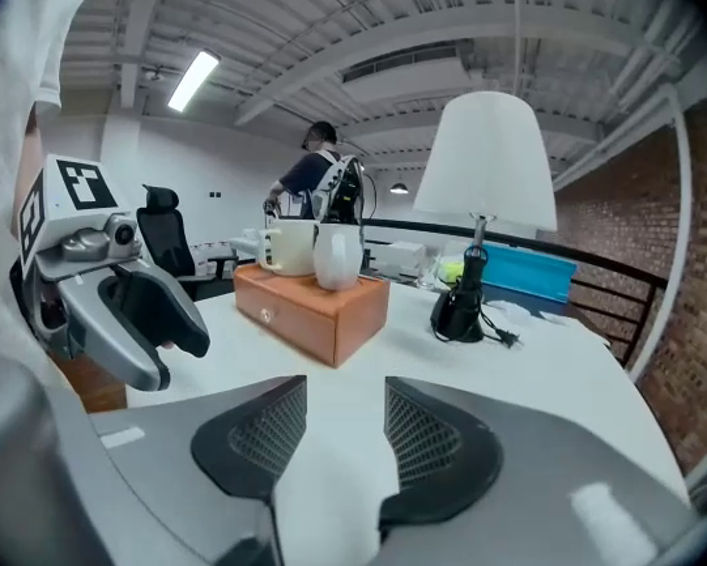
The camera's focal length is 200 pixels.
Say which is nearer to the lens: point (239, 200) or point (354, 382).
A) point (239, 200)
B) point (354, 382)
B)
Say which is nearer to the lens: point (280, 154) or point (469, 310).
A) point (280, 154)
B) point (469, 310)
B)
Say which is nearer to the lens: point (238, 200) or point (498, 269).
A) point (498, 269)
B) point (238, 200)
A)
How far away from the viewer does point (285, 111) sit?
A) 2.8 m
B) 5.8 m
A)
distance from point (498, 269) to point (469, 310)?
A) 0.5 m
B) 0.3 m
A)
